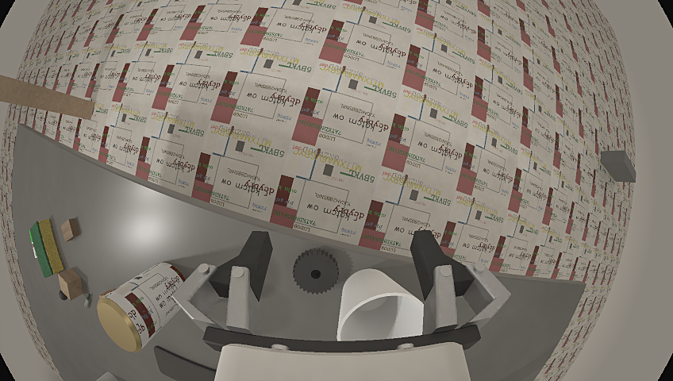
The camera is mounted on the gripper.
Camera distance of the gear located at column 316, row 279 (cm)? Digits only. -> 24
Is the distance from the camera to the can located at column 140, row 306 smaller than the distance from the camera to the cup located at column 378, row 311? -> yes
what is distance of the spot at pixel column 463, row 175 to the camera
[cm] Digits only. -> 102
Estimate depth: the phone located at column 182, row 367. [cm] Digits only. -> 25
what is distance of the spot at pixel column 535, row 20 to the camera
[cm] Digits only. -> 100
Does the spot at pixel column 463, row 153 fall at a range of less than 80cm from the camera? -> no
